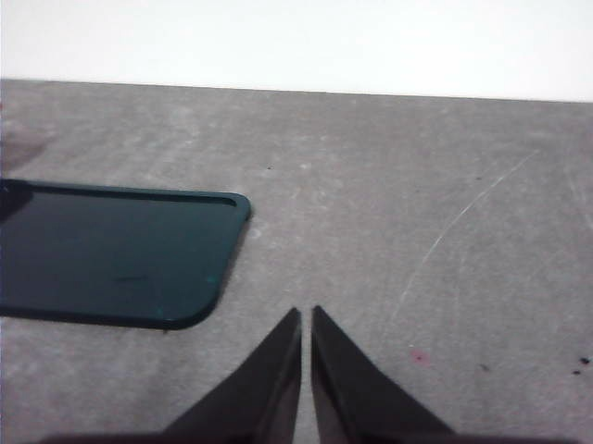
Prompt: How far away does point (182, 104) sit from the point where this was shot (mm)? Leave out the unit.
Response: 630

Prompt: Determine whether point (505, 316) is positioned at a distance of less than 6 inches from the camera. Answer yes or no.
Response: no

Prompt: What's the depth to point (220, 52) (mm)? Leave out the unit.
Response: 665

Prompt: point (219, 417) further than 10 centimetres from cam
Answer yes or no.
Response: no

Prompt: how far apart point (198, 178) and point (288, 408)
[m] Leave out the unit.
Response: 0.371

